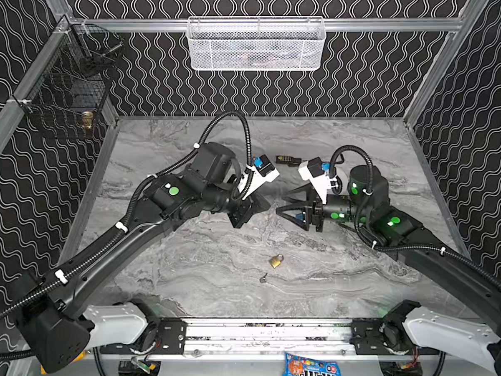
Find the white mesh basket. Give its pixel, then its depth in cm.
(245, 43), 129.1 cm
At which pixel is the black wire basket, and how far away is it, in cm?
(67, 91), 95.1 cm
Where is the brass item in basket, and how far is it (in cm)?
(87, 115), 82.4 cm
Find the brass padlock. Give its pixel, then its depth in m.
(275, 261), 0.864 m
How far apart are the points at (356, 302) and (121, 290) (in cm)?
62.0
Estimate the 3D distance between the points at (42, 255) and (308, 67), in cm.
91.4
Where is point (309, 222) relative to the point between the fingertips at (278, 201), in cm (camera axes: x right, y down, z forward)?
5.9, 3.4, -6.6
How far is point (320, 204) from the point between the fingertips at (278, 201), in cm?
10.9
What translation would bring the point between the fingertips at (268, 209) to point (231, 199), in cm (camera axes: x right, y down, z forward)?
-7.9, -3.5, -9.3
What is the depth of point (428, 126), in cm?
114.0
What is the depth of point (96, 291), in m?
0.438
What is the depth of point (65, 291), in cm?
40.3
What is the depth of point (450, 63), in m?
1.027
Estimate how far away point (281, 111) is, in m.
1.240
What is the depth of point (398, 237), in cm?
55.6
